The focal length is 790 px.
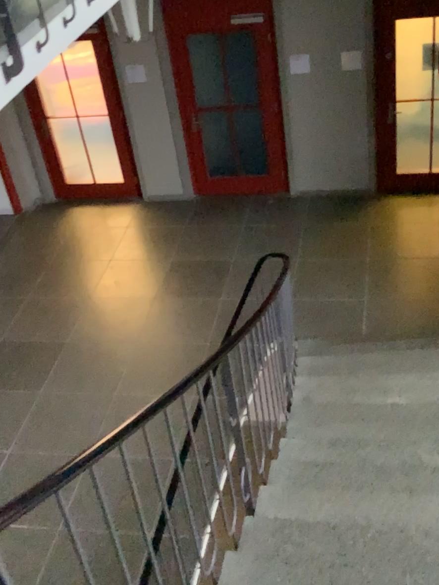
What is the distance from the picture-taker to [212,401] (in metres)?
2.92

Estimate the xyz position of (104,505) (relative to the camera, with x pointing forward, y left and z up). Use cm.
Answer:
(193, 27, -51)

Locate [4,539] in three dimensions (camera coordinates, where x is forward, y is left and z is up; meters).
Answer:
(1.48, 0.39, -0.45)

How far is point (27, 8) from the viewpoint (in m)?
3.07

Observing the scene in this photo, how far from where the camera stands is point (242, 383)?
3588 millimetres

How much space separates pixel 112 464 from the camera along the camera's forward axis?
1.99 meters

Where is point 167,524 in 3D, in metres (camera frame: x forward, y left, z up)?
(2.39, 0.15, -0.69)

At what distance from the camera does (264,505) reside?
11.1 feet

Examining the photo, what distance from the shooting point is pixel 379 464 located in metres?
3.85

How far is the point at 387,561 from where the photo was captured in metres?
2.92

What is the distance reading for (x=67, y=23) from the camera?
3.42m

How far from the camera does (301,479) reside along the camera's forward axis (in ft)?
12.1
